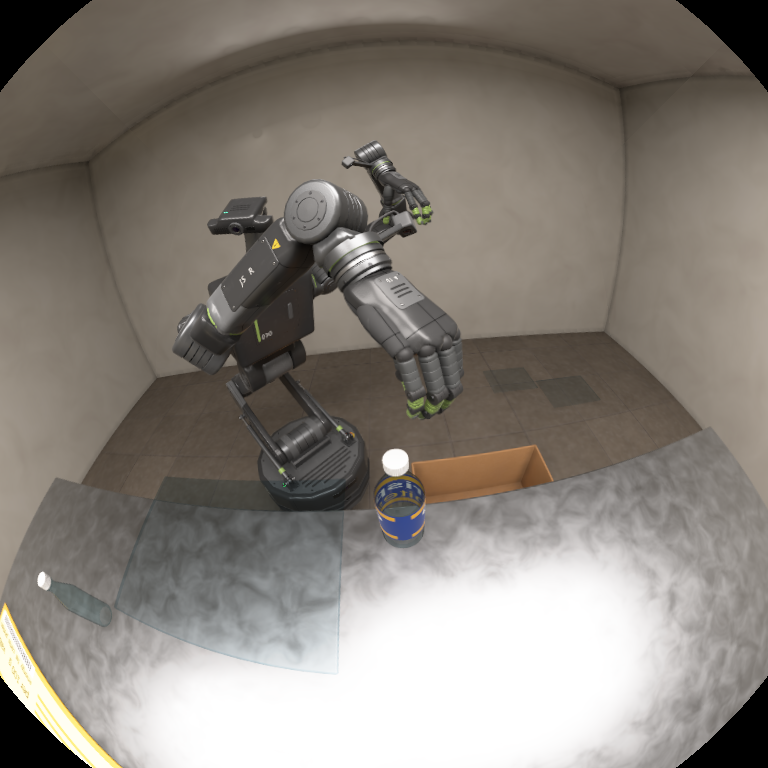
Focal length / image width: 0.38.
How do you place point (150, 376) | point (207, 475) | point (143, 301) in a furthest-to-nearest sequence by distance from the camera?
point (150, 376) > point (143, 301) > point (207, 475)

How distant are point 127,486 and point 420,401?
7.383 ft

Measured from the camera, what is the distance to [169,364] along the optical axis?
2.492 metres

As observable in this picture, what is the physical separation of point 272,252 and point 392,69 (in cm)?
222.6

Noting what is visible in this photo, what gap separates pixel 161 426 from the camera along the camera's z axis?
6.187 ft

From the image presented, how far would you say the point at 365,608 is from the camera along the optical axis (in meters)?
0.358

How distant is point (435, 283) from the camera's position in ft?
7.135

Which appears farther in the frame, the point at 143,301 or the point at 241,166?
the point at 143,301

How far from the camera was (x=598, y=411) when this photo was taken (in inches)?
61.63

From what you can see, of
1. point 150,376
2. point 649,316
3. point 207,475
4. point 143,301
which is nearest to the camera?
point 207,475

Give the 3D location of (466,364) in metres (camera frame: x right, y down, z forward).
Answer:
(0.629, -0.149, 2.153)

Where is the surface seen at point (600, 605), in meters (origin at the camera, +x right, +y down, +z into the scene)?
(0.352, 0.360, 0.279)

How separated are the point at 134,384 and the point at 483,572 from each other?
3.290 m

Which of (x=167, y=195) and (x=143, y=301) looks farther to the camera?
(x=143, y=301)

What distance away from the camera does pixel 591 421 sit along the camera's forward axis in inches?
59.42

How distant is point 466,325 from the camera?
2.397 metres

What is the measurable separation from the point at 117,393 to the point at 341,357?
7.445 feet

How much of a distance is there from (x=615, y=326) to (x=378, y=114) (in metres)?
2.800

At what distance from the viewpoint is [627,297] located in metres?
1.966

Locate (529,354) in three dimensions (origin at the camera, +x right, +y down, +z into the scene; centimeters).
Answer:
(120.0, -24.3, 218.7)

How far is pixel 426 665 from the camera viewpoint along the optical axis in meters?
0.272

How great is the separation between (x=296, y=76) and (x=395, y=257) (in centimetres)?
166.0

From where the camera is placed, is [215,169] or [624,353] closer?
[215,169]
